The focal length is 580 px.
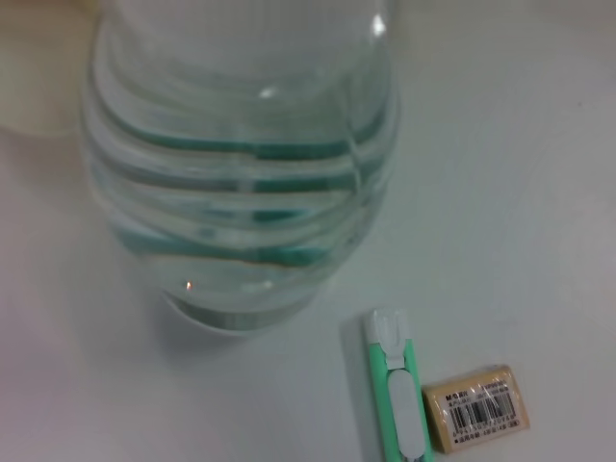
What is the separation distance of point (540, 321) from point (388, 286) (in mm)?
54

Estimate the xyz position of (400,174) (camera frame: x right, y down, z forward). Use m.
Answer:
(0.037, -0.022, 0.216)

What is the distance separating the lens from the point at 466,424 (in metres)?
0.167

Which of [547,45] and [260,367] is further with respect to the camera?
[547,45]

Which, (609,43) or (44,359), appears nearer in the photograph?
(44,359)

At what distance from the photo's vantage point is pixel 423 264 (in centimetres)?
20.1

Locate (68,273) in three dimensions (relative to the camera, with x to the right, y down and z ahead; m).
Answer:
(-0.071, 0.012, 0.181)

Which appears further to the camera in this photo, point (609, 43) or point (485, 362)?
point (609, 43)

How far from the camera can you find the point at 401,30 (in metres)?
0.240

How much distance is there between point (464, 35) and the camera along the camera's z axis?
0.243m

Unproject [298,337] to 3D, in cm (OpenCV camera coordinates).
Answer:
(-0.1, 3.3, 18.4)

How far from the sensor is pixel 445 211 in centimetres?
21.4

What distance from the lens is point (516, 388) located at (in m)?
0.170

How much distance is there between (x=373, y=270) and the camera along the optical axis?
196 mm

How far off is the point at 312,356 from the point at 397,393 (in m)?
0.028

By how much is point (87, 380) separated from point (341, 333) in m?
0.077

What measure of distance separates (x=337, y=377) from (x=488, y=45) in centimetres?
15.2

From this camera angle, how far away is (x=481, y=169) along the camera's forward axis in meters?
0.225

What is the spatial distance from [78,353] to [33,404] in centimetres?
1.8

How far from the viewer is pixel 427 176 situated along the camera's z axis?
0.719 feet

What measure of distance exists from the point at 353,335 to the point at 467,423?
4.2 cm
